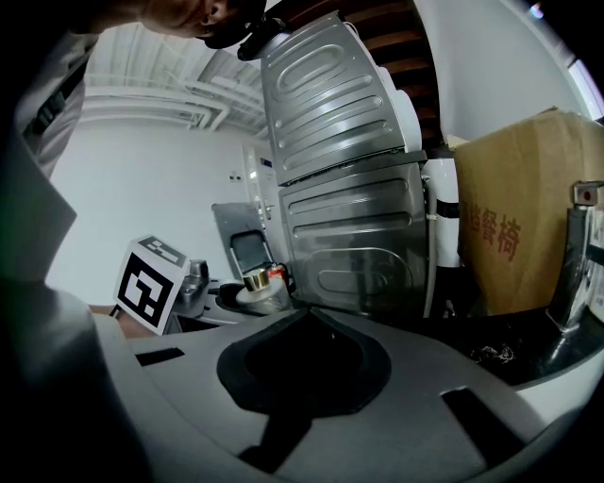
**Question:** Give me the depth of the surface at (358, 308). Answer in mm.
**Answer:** 482 millimeters

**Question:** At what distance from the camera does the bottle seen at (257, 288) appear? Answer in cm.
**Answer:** 15.6 centimeters

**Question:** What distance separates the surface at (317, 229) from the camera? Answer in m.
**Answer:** 0.502 meters

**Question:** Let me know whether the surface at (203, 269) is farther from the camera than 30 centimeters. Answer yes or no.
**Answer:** no

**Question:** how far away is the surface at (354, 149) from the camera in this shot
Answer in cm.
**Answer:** 36.7 centimeters

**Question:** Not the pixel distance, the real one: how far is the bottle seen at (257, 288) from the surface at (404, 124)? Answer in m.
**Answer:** 0.523 meters

